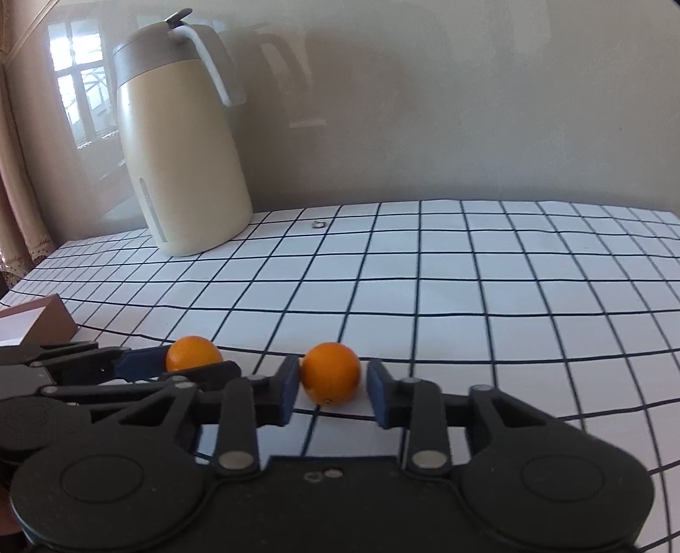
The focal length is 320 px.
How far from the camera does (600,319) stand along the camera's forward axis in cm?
17.2

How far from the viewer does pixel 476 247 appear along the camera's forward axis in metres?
0.270

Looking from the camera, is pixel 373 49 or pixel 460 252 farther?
pixel 373 49

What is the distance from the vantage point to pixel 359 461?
0.056 m

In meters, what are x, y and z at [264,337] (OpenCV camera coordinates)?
(-0.052, 0.042, 0.219)

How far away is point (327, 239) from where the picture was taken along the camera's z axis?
0.324 meters

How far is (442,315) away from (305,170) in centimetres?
27.4

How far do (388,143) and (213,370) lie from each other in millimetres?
312

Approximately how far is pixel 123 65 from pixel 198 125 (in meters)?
0.124

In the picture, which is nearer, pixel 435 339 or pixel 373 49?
pixel 435 339

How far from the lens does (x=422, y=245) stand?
11.24 inches

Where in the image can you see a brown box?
(31, 322)

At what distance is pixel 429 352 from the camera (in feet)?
0.607

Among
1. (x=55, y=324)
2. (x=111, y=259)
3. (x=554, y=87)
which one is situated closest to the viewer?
(x=55, y=324)

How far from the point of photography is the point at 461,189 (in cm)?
36.8

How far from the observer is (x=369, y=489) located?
4.9cm

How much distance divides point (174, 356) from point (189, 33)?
0.969ft

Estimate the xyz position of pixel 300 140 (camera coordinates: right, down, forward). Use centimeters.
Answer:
(-4.8, -16.8, 38.1)
